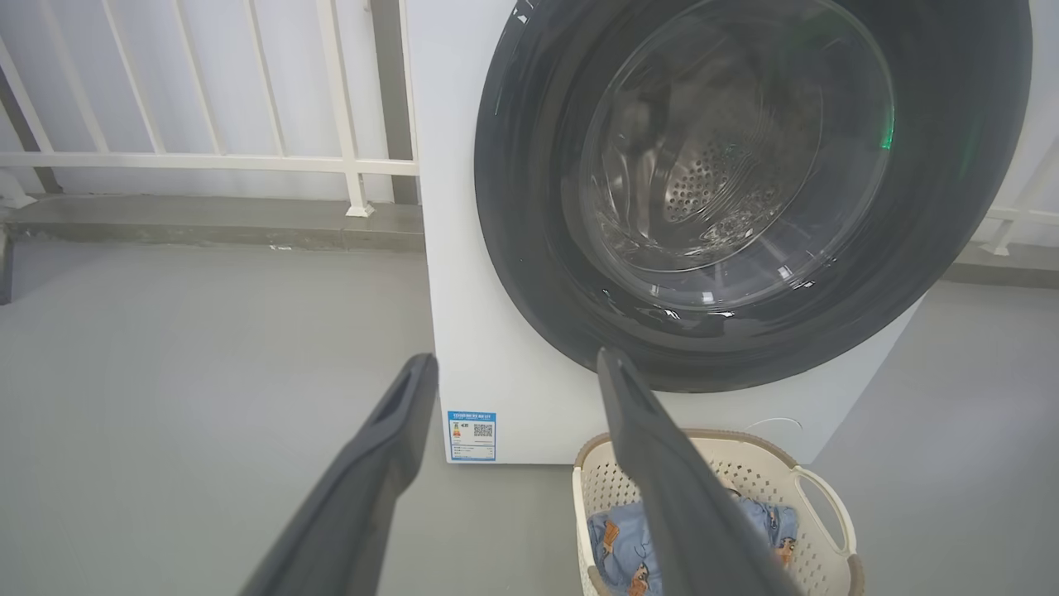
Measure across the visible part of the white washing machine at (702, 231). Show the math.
Actual size ≈ 52.8 cm
Opposite edges: (426, 231), (973, 231)
Size in the image = 973 − 426 = 547 px
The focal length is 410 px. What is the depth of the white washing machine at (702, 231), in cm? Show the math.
Distance from the camera = focal length × actual size ÷ size in the image = 410 × 52.8 ÷ 547 = 39.6 cm
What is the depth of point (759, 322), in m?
0.45
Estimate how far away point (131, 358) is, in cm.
76.8
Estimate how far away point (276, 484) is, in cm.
58.1
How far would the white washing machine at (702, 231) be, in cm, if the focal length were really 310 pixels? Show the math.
Distance from the camera = focal length × actual size ÷ size in the image = 310 × 52.8 ÷ 547 = 29.9 cm
